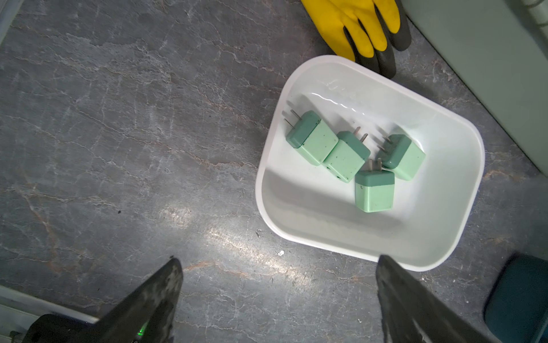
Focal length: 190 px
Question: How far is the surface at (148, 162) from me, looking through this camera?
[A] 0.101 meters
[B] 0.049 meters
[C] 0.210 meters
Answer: C

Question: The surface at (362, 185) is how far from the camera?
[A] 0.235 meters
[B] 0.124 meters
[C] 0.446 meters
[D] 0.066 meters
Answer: A

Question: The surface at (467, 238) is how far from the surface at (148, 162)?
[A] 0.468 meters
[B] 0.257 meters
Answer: A

